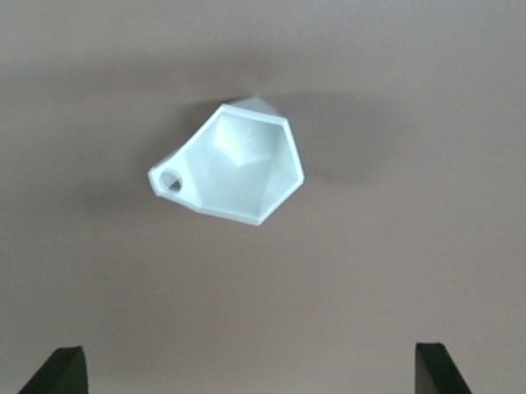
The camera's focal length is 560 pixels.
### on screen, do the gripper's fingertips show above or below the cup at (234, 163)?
below

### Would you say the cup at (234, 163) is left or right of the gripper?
left

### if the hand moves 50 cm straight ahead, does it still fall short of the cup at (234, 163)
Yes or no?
no

